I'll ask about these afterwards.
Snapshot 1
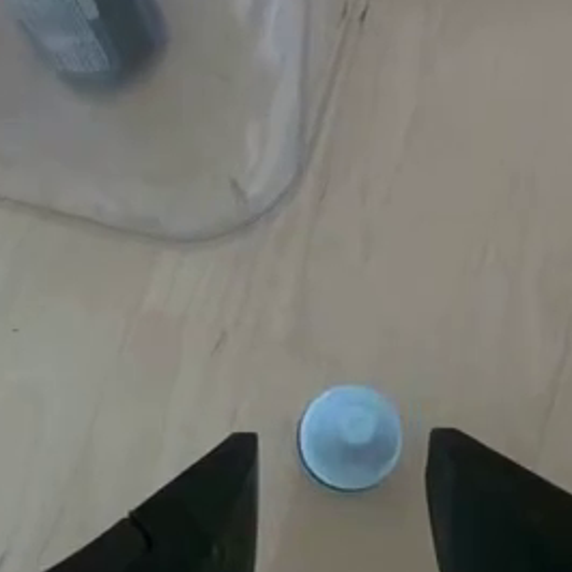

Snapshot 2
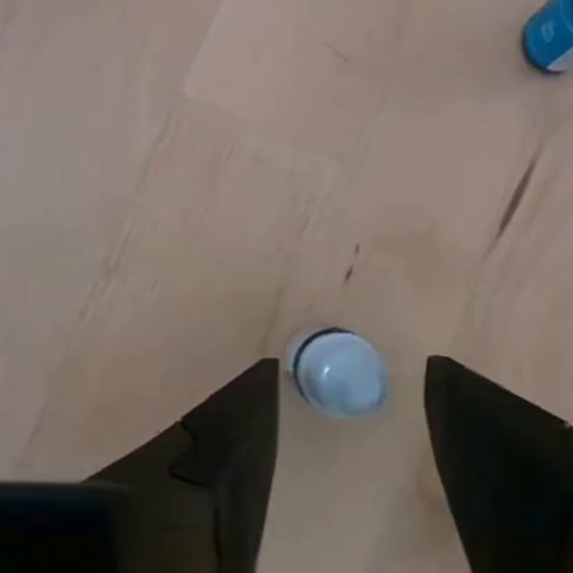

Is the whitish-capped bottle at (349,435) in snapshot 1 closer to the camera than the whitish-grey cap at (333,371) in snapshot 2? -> No
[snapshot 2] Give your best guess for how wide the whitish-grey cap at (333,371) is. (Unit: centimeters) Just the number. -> 2.3
